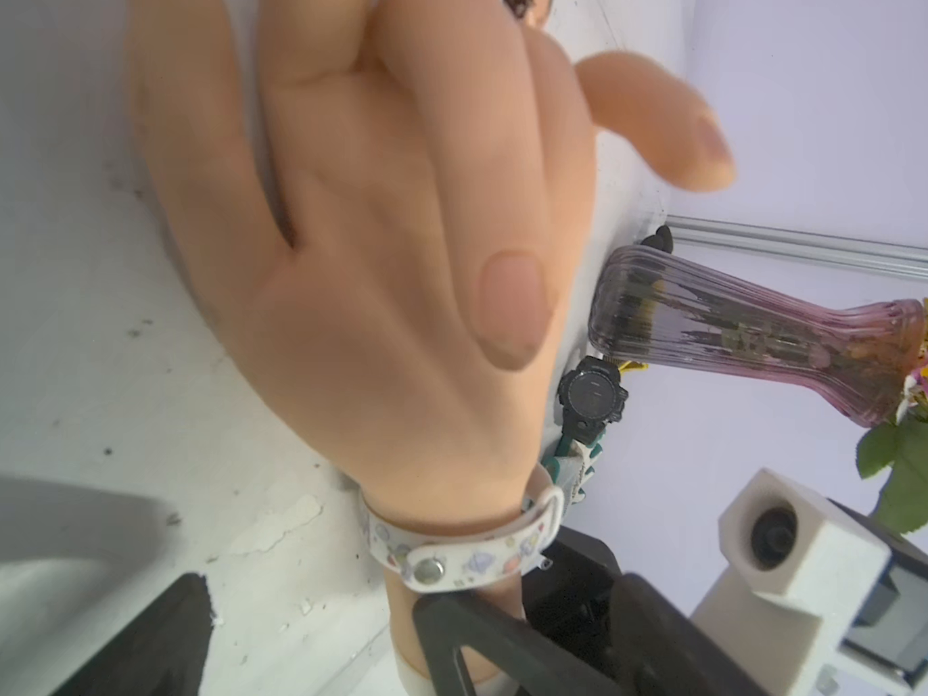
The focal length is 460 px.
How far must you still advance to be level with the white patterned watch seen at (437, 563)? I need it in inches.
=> 1.0
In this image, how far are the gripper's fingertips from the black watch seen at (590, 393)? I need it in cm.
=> 32.9
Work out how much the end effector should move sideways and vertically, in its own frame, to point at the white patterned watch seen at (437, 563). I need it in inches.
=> right: 0.2 and down: 0.8
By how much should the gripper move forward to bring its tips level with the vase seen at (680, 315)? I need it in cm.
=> 31.3
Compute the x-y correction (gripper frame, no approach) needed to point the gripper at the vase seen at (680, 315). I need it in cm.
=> right: 23.9 and down: 7.7
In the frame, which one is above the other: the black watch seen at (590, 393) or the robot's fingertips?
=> The black watch seen at (590, 393).
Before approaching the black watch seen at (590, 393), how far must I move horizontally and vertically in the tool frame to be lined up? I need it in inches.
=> right: 5.9 and down: 4.9
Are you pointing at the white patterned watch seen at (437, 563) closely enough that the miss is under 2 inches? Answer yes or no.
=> Yes.
